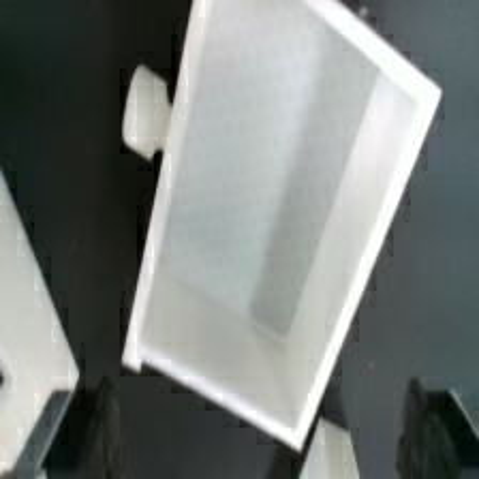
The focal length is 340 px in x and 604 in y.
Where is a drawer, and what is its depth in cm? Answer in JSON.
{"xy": [289, 204], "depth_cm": 17.4}
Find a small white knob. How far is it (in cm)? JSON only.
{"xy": [144, 112], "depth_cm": 14.1}
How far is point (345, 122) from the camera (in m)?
0.162
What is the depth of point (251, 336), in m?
0.183
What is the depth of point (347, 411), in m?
0.210
